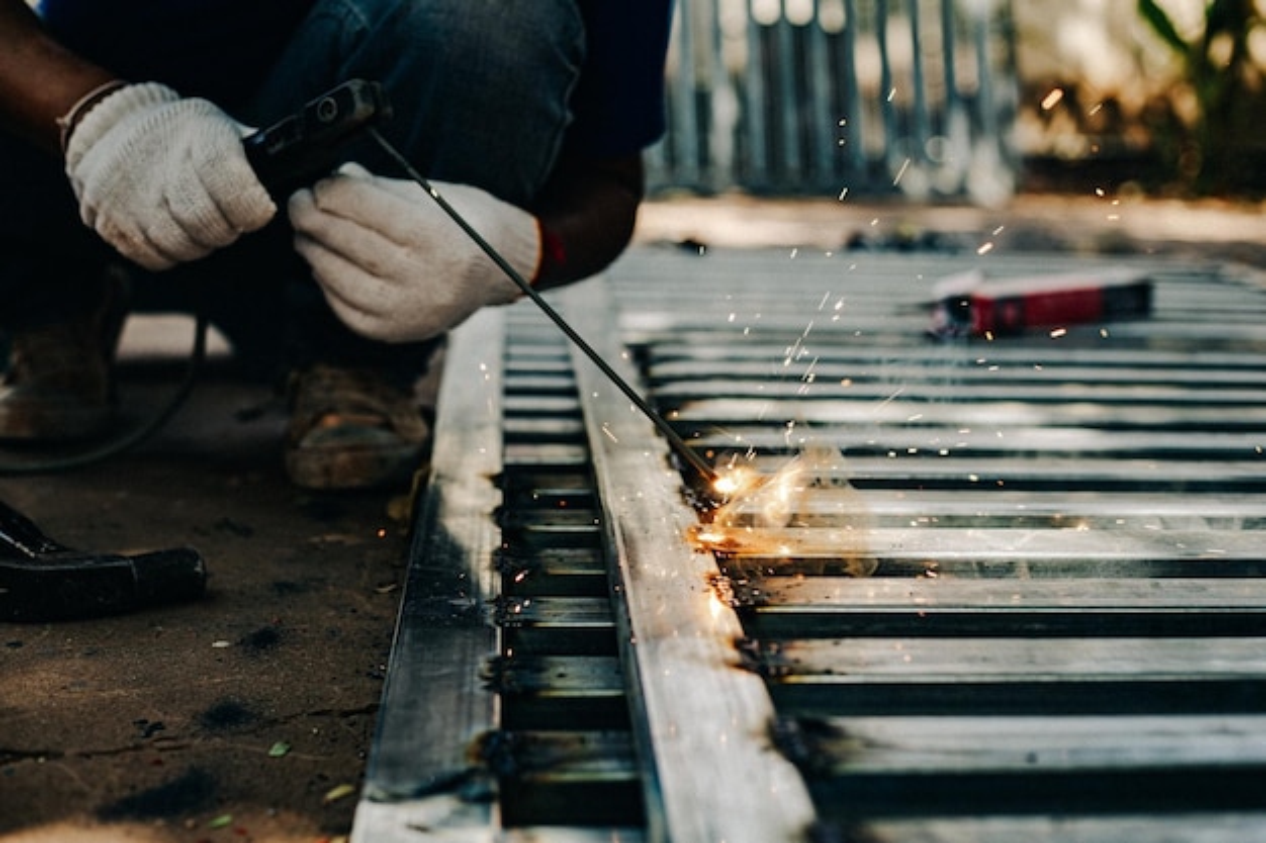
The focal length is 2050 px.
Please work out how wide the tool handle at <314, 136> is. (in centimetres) 3.9 cm
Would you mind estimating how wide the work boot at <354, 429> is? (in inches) 4.1 in
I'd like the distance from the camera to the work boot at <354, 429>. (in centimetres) 151.7 cm
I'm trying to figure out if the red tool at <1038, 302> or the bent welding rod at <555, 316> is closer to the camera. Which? the bent welding rod
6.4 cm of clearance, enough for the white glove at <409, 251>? nope
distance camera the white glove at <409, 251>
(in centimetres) 137.0 cm
